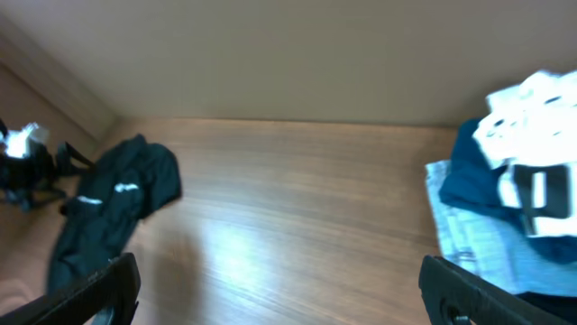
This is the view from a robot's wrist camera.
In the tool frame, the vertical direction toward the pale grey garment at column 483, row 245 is down.
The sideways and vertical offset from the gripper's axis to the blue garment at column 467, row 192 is 24 cm right and 13 cm down.
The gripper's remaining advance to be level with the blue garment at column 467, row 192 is 26 cm.
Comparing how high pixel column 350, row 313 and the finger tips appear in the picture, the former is lower.
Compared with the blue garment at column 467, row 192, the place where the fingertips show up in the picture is lower.
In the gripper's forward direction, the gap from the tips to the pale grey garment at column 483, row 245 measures 21 cm.
